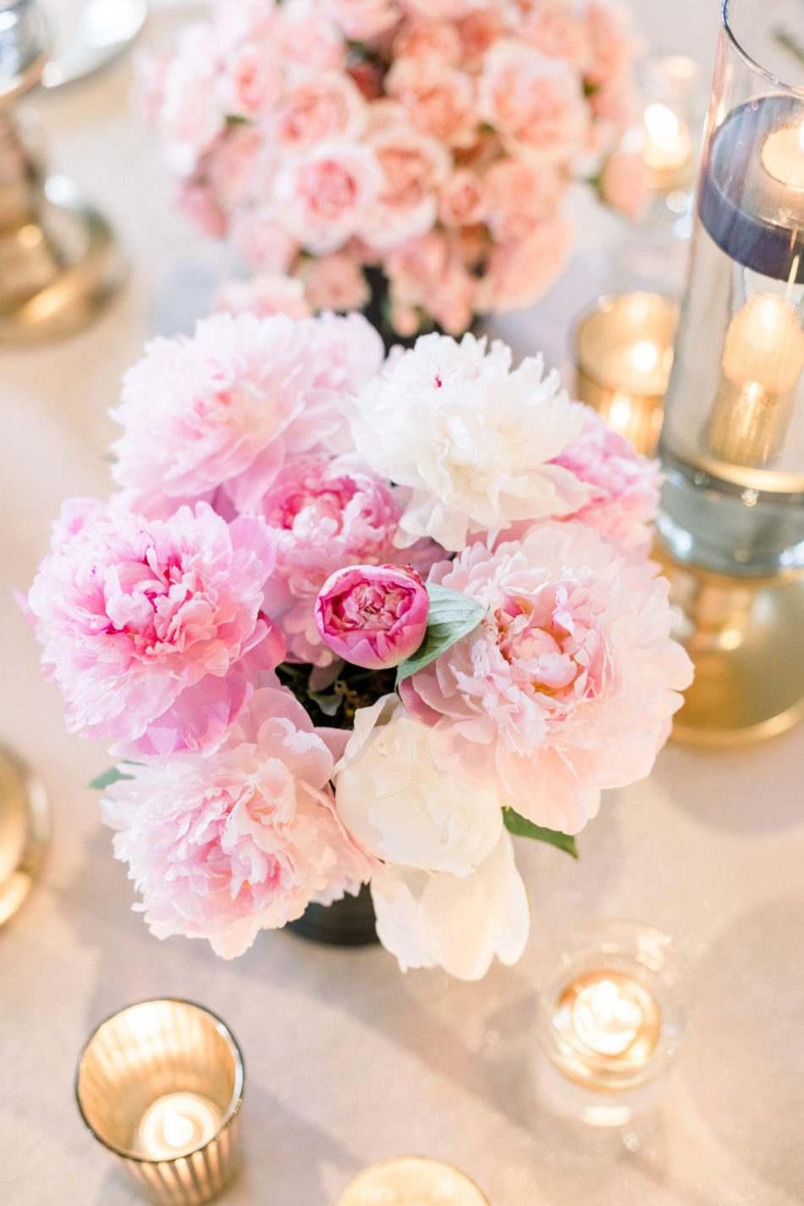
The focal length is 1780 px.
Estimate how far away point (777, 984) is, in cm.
91.7
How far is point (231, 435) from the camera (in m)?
0.77
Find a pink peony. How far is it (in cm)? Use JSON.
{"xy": [554, 671], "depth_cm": 67.2}
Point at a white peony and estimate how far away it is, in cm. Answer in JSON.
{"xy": [469, 439], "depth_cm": 71.3}
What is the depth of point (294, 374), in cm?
78.7
